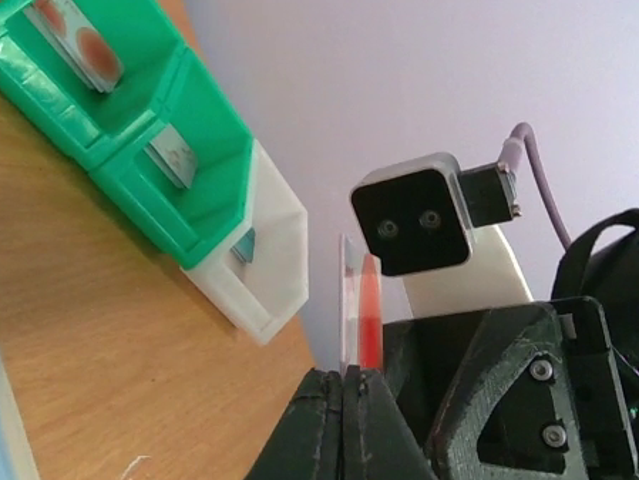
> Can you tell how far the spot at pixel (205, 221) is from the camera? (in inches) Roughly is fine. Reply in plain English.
Relative to the camera, the spot at pixel (205, 221) sits at a depth of 20 inches.
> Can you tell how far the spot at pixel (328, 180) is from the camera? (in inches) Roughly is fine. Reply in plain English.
Relative to the camera, the spot at pixel (328, 180) sits at a depth of 30 inches.
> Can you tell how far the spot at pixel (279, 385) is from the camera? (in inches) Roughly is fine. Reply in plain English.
Relative to the camera, the spot at pixel (279, 385) sits at a depth of 24 inches.
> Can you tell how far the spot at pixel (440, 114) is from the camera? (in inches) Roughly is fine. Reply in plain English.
Relative to the camera, the spot at pixel (440, 114) sits at a depth of 28 inches.
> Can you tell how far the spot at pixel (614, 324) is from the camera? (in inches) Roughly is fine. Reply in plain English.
Relative to the camera, the spot at pixel (614, 324) sits at a depth of 10 inches.
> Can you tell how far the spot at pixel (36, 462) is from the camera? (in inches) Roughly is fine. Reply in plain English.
Relative to the camera, the spot at pixel (36, 462) sits at a depth of 13 inches.
